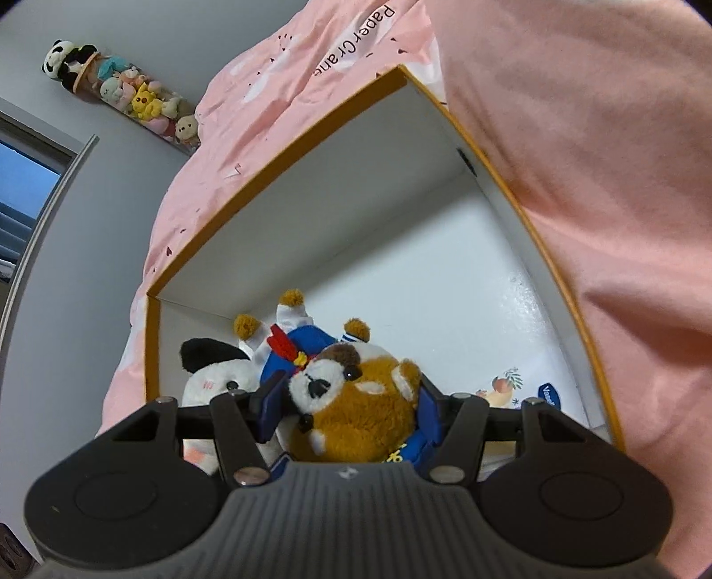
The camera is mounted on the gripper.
Q1. Pixel <258, 435> vs pixel <370, 108>, which is nearer the lens?
A1. pixel <258, 435>

Q2. depth check: pixel <387, 545> beyond pixel <606, 253>? (Y/N)
A2. N

Q3. At what distance from the camera does pixel <458, 27> appear?
A3. approx. 10.5 centimeters

Q4. does pixel <497, 43> sit closer to the lens than pixel <379, 85> does
(Y/N)
A4. Y

